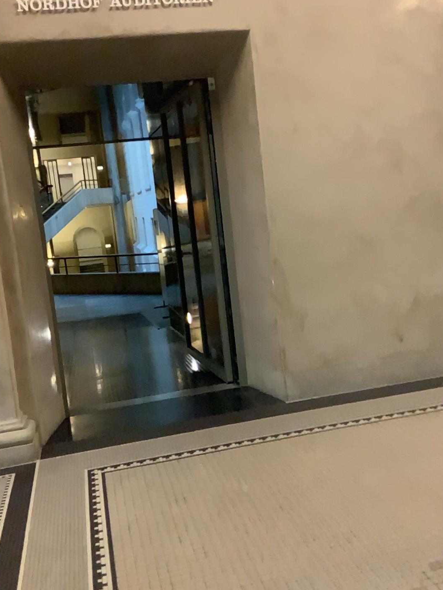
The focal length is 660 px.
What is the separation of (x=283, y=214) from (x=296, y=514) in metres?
2.27

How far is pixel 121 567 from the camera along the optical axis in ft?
9.49

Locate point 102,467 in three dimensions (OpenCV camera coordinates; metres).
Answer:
(-0.72, 1.04, 4.01)

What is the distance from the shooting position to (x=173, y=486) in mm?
3658

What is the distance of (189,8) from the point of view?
14.7 feet

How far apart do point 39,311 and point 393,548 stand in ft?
9.97

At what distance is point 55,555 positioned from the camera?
3056 millimetres

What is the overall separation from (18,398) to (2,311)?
23.2 inches

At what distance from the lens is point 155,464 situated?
3.99 meters

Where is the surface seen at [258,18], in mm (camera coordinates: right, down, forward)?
(263, -1964, 4612)

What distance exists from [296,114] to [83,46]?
1.56 meters

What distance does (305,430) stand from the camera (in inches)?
169

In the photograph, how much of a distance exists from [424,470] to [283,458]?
2.59 feet

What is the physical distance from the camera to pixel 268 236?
15.7 ft

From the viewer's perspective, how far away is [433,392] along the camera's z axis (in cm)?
479

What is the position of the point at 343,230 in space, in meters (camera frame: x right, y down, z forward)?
(0.91, -0.49, 4.94)

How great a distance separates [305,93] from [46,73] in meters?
1.94

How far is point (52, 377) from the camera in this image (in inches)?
192
